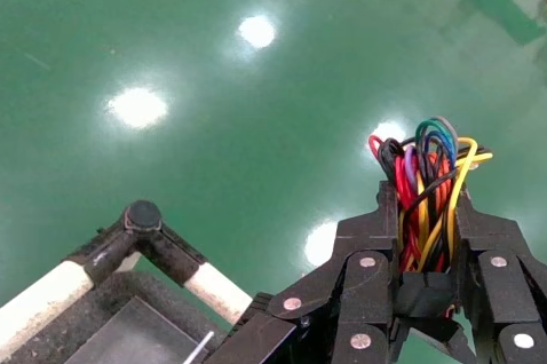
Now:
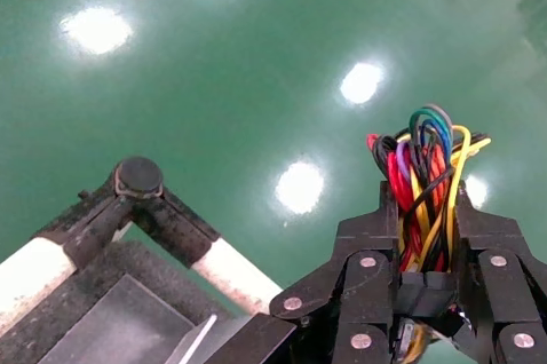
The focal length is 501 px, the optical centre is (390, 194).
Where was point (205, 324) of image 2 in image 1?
[203, 337]
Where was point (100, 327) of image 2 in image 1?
[113, 336]
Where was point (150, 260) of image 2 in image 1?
[155, 285]
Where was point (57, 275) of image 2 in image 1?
[79, 287]
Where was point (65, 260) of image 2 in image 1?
[85, 277]
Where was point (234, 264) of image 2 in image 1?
[223, 285]
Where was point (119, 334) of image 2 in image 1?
[128, 343]
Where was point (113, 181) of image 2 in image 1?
[123, 219]
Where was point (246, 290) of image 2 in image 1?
[227, 302]
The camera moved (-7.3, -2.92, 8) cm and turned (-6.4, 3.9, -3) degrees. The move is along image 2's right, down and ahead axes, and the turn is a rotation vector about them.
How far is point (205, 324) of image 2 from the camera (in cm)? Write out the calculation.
Match in image 1: (203, 337)
Lens distortion: small
With the camera's turn undone = (203, 337) rotated by (6.4, -3.9, 3) degrees = (162, 270)
Parallax in y = 270 − 324 = -54 px
Pixels from centre = 270 − 194 = 76 px
Depth = (focal length × move down − pixels from centre × move ahead) ÷ parallax = (501 × (-2.92) − 76 × 8) ÷ (-54) = (-1462.92 − 608) ÷ (-54) = -2070.92 ÷ (-54) = 38.4 cm
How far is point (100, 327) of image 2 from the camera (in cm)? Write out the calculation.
Match in image 1: (113, 336)
Lens distortion: small
With the camera's turn undone = (113, 336) rotated by (6.4, -3.9, 3) degrees = (68, 266)
Parallax in y = 266 − 327 = -61 px
Pixels from centre = 266 − 194 = 72 px
Depth = (focal length × move down − pixels from centre × move ahead) ÷ parallax = (501 × (-2.92) − 72 × 8) ÷ (-61) = (-1462.92 − 576) ÷ (-61) = -2038.92 ÷ (-61) = 33.4 cm
